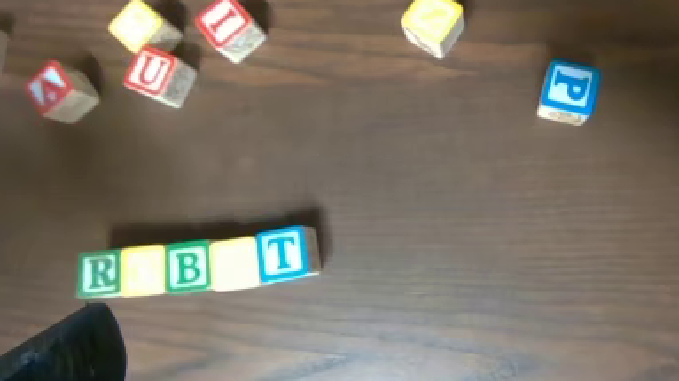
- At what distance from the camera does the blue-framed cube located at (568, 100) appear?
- 34.1 centimeters
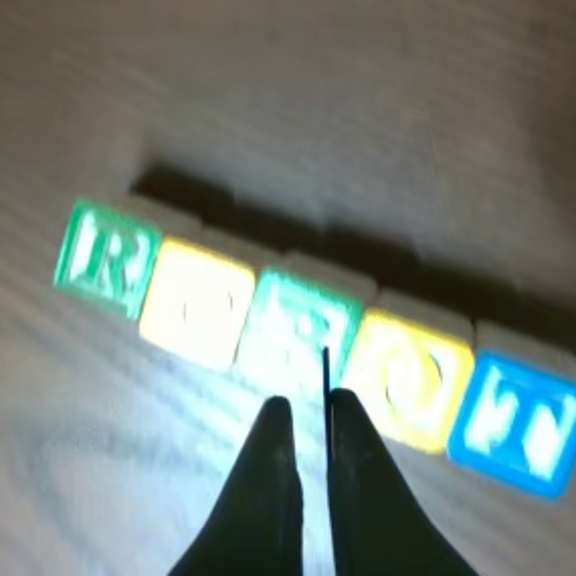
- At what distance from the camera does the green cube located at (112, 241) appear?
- 19.0 centimeters
